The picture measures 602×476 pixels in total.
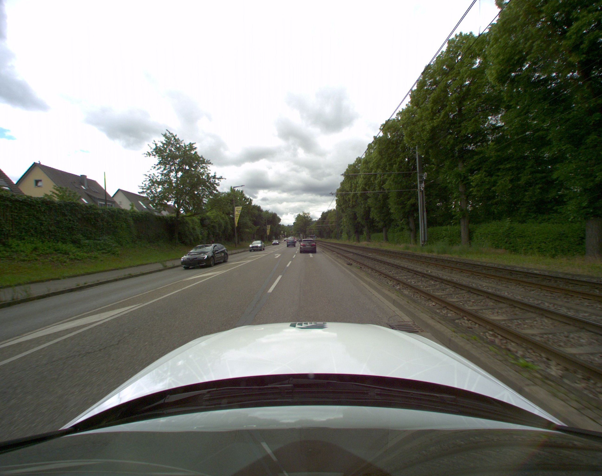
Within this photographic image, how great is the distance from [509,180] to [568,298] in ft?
42.2

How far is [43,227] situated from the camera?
1317 cm

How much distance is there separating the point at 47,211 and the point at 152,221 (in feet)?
30.4

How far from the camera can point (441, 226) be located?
2166 cm

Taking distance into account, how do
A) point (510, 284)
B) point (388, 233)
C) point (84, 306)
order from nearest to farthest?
point (84, 306)
point (510, 284)
point (388, 233)

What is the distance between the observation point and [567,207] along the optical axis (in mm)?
9923

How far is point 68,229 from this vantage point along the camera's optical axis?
573 inches

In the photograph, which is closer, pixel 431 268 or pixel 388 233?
pixel 431 268

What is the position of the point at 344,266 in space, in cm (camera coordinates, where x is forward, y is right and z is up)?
(1186, 204, -155)

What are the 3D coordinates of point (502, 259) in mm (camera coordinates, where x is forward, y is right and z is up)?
(11314, 9897, -1154)

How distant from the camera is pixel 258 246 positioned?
33045 millimetres

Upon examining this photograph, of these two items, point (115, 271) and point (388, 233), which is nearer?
point (115, 271)

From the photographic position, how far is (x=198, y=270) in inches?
479

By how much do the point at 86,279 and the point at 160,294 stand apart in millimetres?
6334

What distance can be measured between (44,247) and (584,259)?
86.8 feet

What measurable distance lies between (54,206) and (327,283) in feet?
57.4

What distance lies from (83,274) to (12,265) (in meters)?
2.47

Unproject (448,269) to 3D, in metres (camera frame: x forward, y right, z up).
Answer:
(10.30, 6.55, -1.50)

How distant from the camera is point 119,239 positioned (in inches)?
717

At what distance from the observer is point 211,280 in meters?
8.57

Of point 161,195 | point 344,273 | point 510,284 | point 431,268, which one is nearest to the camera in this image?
point 510,284

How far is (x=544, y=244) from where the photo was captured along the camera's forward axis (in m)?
12.0

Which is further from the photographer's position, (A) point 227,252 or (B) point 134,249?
(B) point 134,249
